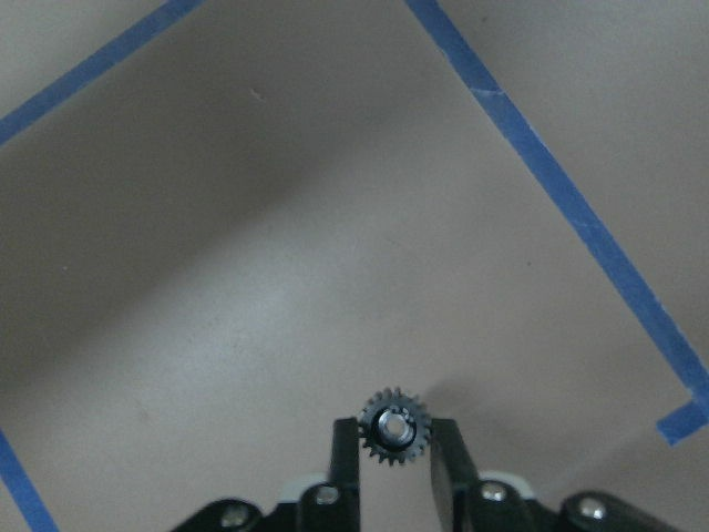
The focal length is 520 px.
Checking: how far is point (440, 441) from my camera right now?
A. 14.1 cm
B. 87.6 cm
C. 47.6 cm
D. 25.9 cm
A
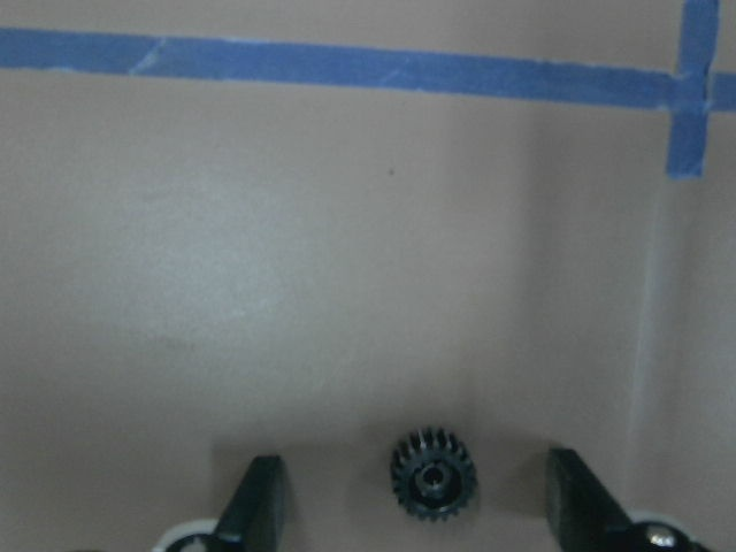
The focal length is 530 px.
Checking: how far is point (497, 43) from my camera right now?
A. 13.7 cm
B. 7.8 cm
A
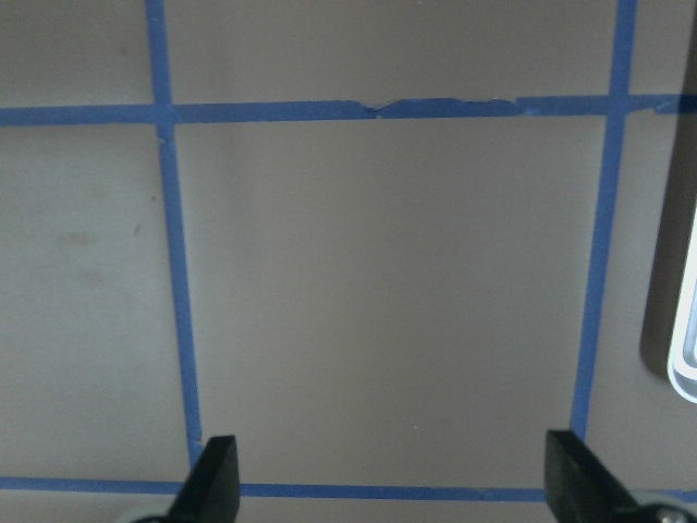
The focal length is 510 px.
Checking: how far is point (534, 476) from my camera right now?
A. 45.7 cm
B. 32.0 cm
B
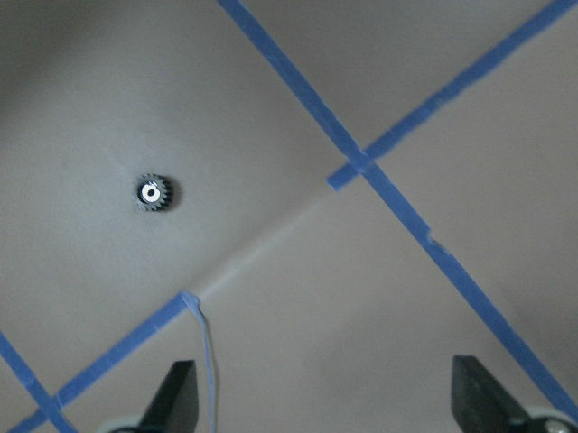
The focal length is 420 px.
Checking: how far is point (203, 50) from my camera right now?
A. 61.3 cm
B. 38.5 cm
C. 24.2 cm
C
